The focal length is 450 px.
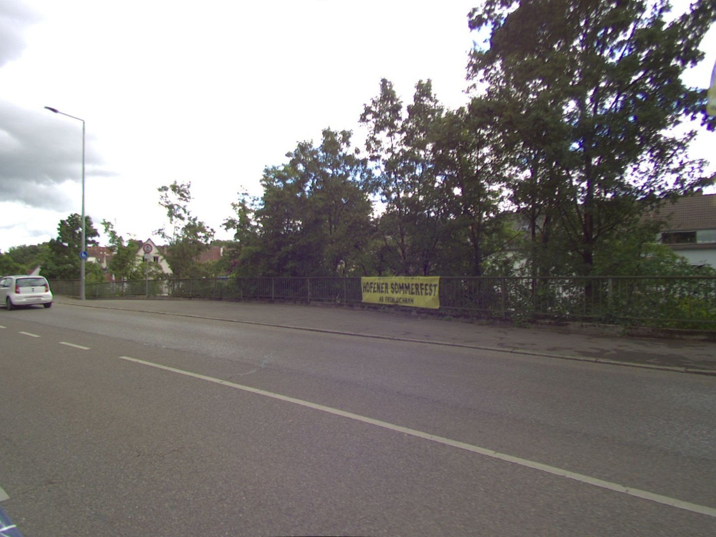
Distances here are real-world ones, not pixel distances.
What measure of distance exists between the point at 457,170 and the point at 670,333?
410 inches

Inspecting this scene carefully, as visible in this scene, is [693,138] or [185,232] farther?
[185,232]

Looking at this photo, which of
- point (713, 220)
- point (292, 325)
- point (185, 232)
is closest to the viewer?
point (292, 325)

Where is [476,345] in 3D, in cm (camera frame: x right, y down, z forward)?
(227, 144, 886)

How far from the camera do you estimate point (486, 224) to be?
796 inches

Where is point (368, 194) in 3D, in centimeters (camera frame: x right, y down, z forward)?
(42, -322, 2015)

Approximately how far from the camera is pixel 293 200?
2245 cm

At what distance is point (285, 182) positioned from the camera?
2264 cm

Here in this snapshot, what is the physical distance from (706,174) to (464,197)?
7.89 meters

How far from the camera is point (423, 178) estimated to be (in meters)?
20.2

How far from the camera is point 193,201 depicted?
32.8m

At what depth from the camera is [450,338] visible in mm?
9563

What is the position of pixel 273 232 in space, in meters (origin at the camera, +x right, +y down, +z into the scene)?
(-4.05, -1.67, 21.06)

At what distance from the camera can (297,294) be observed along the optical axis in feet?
69.0

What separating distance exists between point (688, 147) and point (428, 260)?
28.3 feet

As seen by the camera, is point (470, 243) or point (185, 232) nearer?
point (470, 243)

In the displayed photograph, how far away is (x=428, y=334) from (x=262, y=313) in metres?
7.92

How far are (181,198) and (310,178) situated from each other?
16.7 m

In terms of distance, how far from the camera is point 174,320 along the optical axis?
554 inches

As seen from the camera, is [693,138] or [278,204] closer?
[693,138]

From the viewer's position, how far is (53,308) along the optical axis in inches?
757

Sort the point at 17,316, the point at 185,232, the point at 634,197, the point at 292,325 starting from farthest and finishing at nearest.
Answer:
the point at 185,232 > the point at 17,316 > the point at 292,325 > the point at 634,197

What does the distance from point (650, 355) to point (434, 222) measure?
14.7 m
